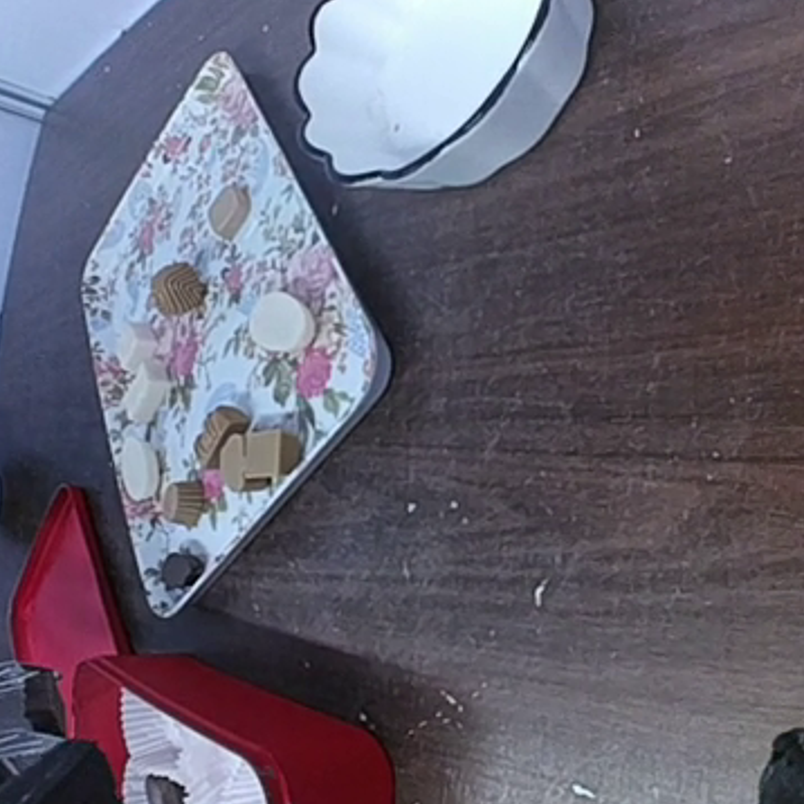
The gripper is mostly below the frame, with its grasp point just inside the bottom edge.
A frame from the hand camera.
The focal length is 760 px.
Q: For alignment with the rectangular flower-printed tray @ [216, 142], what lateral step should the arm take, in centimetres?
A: left 13.3 cm
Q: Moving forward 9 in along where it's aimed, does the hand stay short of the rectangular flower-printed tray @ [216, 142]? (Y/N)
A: Y
